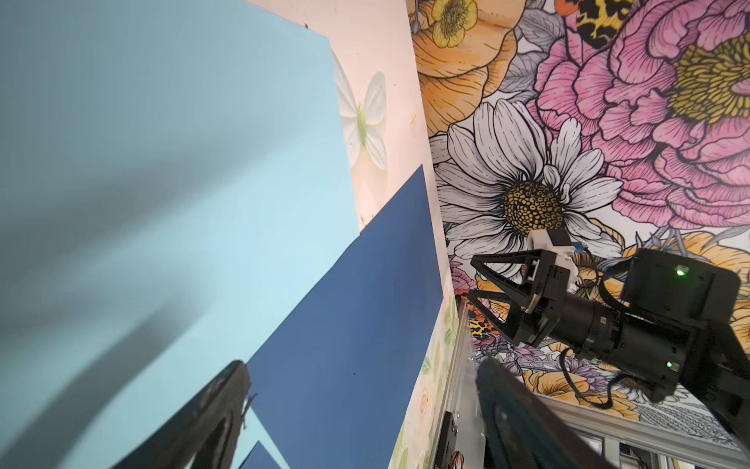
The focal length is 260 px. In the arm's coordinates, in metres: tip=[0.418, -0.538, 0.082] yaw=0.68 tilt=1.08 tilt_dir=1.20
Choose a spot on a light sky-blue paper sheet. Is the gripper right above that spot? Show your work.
Light sky-blue paper sheet: pixel (141, 183)
Spot straight below the gripper: (252, 335)
Error right in the picture ~ -0.042 m
Error up in the picture ~ 0.065 m
Picture right, in the arm's axes = (cos(yaw), sin(yaw)) = (cos(0.68), sin(0.68)) = (0.778, 0.629)
Picture up, in the arm's axes = (-sin(yaw), cos(yaw)) = (-0.629, 0.778)
Move = error right * picture right + error up * picture up = -0.042 * (0.778, 0.629) + 0.065 * (-0.629, 0.778) = (-0.074, 0.024) m
Target = tip + move = (0.418, -0.538) + (-0.074, 0.024) = (0.344, -0.514) m
Distance to move = sqrt((-0.074)**2 + 0.024**2) = 0.078 m
Lined up (within 0.02 m)? 0.078 >= 0.02, so no
